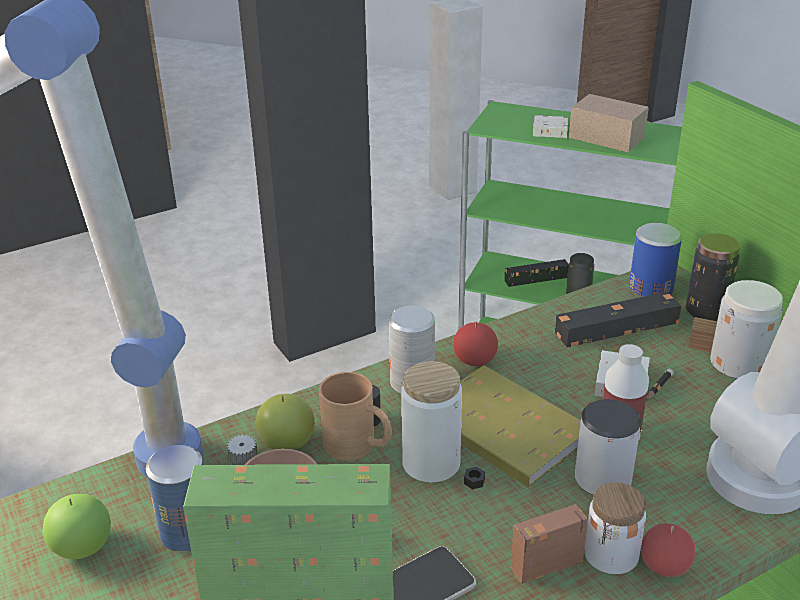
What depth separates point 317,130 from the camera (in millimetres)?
2703

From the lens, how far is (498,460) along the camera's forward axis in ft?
4.373

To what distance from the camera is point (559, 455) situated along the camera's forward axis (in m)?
1.343

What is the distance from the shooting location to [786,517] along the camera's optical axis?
1259 mm

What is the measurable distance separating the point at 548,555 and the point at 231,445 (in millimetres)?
452

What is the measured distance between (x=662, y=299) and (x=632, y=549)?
55.4 cm

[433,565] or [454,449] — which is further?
[454,449]

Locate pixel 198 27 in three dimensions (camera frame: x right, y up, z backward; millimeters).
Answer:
(-1095, 1481, -5431)

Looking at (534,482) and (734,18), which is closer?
(534,482)

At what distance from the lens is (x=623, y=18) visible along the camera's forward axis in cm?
417.7

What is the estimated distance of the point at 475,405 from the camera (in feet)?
4.655

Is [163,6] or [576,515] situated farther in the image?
[163,6]

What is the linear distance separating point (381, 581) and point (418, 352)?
0.516 metres

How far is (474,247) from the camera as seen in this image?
3.607 m

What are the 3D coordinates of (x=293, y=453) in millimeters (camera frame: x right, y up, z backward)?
(-141, -203, -1320)

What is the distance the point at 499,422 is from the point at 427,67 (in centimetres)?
390.8

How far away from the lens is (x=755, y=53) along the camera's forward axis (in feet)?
14.555
